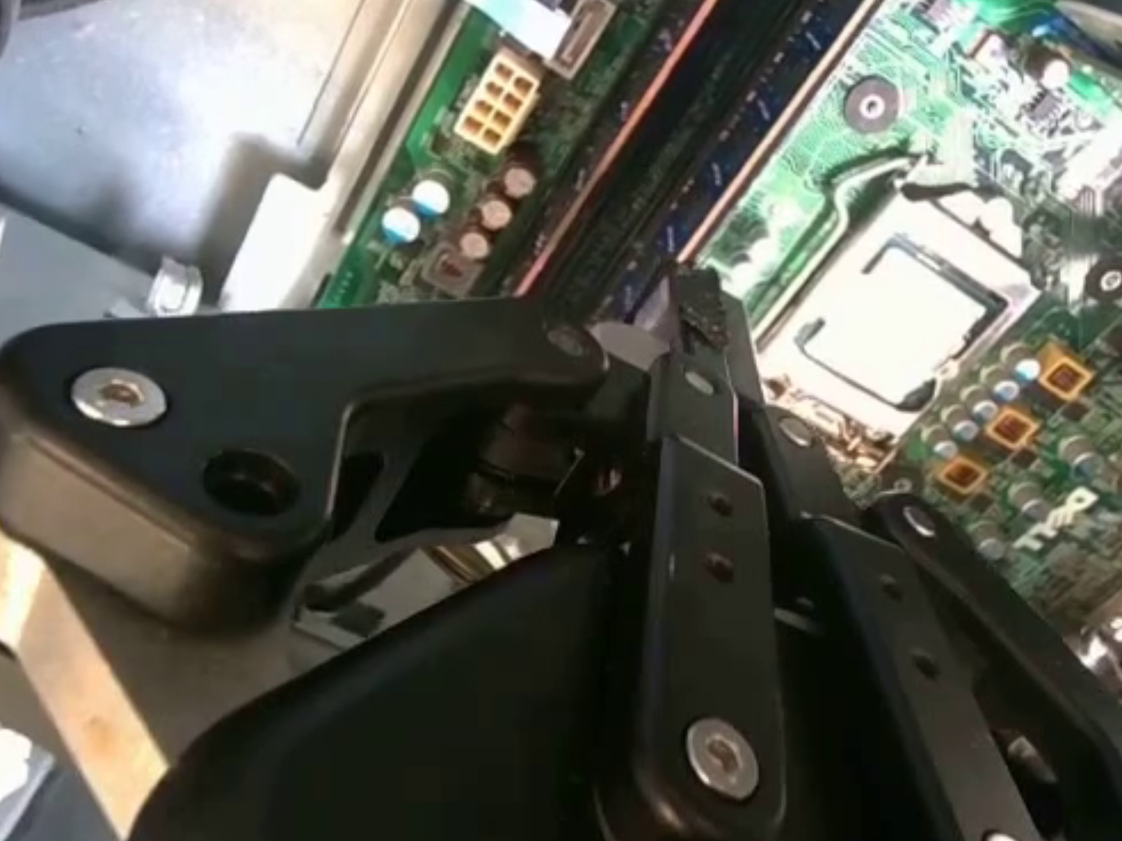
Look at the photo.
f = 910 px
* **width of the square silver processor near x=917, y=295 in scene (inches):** 2.1
